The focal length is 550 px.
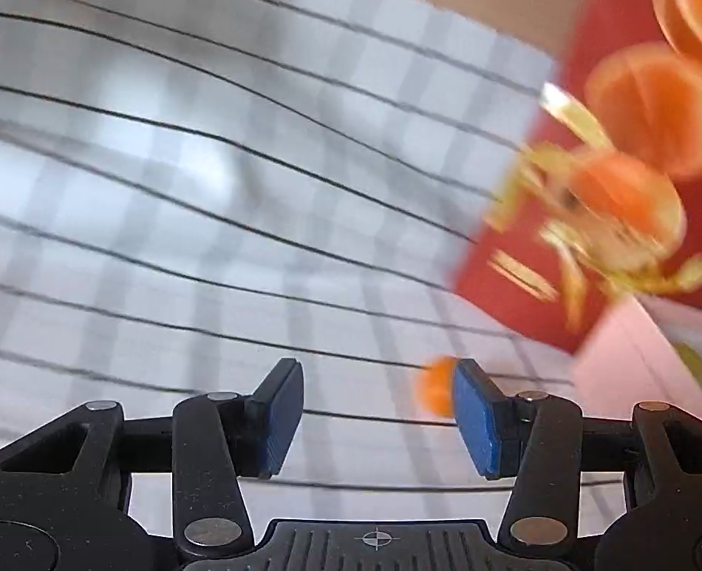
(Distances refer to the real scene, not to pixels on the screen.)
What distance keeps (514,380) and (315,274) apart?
0.422 feet

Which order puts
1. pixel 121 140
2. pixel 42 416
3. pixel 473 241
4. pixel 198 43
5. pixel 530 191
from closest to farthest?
pixel 42 416, pixel 121 140, pixel 198 43, pixel 530 191, pixel 473 241

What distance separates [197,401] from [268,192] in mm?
196

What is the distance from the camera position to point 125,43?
24.8 centimetres

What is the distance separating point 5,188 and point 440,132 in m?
0.263

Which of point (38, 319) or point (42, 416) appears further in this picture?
point (38, 319)

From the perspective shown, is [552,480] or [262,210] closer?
[552,480]

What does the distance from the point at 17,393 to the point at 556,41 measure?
0.365m

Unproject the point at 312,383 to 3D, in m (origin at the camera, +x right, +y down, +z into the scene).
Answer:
(-0.018, 0.045, 0.250)

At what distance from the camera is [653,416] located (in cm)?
8.4

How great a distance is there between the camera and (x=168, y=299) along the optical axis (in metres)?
0.258

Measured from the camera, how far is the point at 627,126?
27.5cm

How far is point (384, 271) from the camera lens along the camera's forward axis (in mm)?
333

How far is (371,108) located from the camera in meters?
0.336

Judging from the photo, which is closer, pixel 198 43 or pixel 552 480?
pixel 552 480

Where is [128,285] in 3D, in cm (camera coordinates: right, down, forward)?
(-10.8, 0.1, 25.4)

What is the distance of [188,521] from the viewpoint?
0.065 metres

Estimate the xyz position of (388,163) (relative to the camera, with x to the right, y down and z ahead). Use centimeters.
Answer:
(2.3, -7.5, 33.7)

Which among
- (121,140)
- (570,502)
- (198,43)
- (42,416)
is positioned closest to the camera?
(570,502)

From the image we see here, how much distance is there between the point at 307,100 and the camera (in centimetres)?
31.9

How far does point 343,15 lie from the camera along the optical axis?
0.985 feet

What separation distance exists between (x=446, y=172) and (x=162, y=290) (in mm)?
205

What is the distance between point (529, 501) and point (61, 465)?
72 mm
